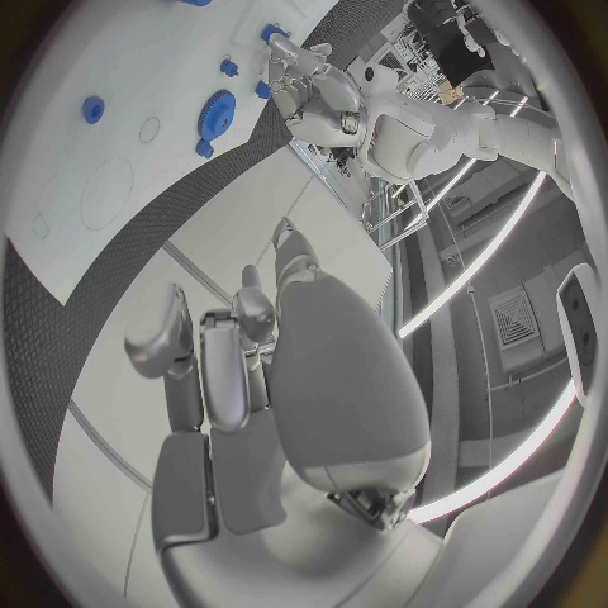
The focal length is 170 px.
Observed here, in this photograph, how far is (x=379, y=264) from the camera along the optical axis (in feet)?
4.54

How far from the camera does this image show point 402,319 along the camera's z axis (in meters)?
2.32

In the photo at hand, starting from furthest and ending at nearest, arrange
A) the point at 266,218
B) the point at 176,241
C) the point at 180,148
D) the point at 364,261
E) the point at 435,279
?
the point at 435,279 > the point at 364,261 > the point at 266,218 > the point at 176,241 > the point at 180,148

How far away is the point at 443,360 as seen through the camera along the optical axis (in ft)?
5.63

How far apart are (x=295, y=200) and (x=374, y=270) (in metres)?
0.81

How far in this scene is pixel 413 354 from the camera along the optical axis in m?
2.13

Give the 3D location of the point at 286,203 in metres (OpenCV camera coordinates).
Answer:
(-0.074, -0.526, 1.042)

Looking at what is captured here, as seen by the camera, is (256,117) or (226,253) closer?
(256,117)

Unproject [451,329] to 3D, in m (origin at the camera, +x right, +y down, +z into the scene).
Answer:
(2.101, 0.282, 1.786)

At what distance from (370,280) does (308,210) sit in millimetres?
700

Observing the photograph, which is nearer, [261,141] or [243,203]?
[261,141]

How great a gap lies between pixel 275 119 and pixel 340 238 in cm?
97.4

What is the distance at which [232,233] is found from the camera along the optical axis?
2.963 ft

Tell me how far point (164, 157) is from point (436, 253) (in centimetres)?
355.8

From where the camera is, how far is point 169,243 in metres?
0.73

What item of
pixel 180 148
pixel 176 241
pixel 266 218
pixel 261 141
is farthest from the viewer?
pixel 266 218

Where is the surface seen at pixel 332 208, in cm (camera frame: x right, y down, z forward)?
(25.1, -56.3, 117.0)

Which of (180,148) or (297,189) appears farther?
(297,189)

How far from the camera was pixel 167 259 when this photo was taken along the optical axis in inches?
28.46

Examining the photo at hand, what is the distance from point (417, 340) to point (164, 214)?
9.337 ft

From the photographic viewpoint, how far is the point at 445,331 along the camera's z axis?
1.86m

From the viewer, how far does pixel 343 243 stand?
124.3 cm

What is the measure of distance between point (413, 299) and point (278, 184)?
2.65 m
